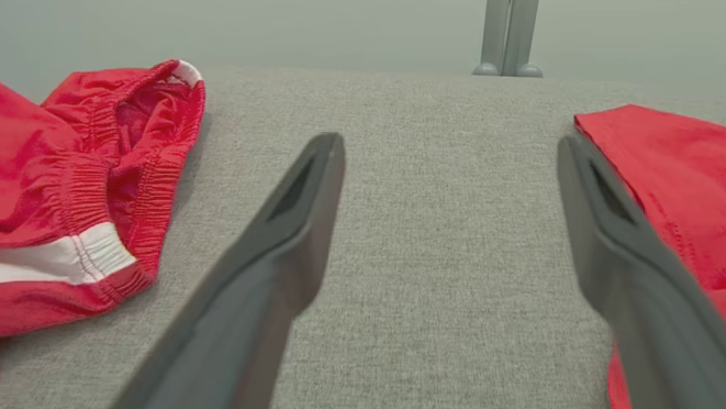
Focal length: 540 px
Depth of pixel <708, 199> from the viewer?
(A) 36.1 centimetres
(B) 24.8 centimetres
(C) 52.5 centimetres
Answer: B
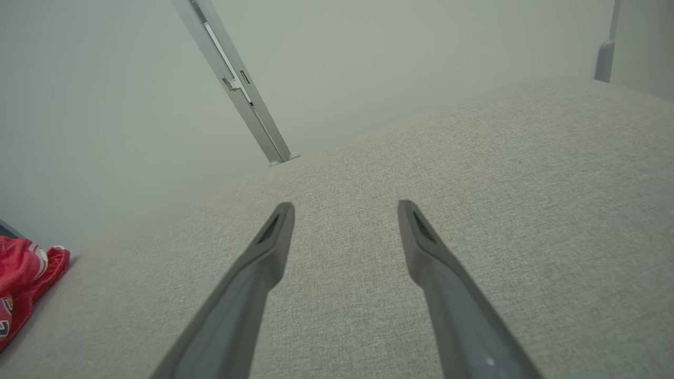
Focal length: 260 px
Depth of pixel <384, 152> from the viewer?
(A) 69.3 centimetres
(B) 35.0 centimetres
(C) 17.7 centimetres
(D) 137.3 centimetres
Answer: B
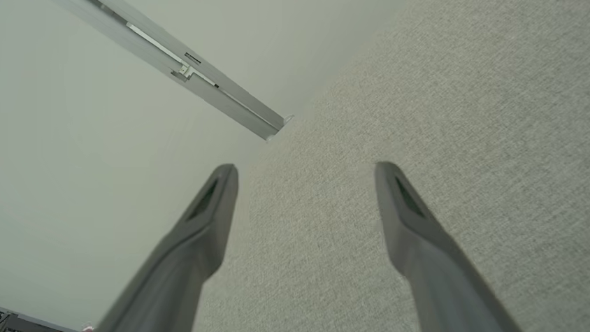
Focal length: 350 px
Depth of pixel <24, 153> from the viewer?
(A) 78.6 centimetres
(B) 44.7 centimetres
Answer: A
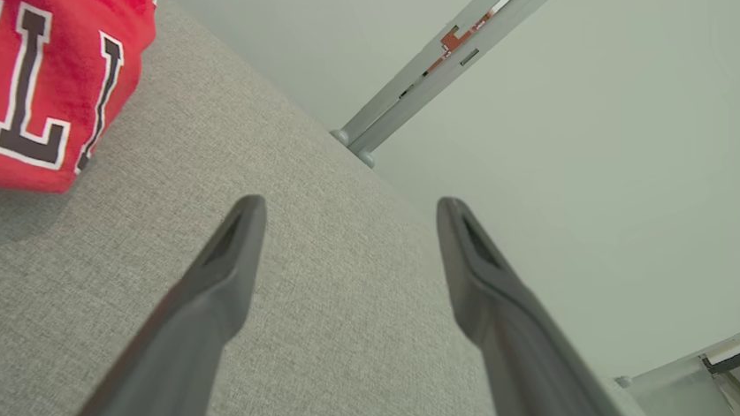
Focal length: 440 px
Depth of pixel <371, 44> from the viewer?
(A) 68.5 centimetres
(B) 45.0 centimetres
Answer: A
